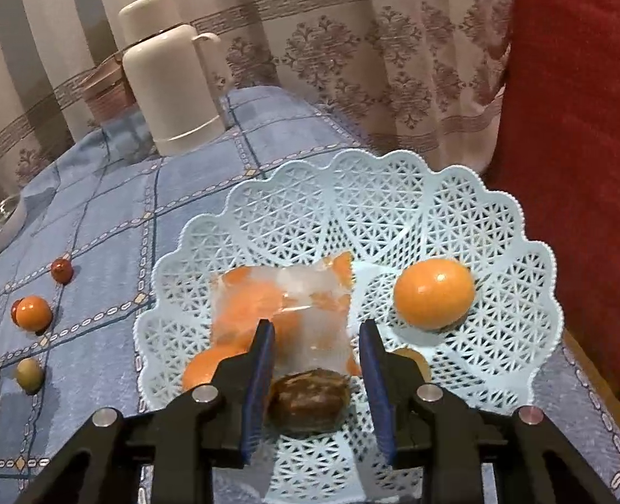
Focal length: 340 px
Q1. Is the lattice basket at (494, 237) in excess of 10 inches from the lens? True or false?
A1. false

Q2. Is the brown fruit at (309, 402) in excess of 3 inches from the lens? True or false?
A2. true

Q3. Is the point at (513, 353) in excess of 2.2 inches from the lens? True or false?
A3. true

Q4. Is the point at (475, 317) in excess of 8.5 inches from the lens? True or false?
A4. false

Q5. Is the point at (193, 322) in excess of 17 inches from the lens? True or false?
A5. false

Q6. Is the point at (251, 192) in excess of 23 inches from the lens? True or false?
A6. false

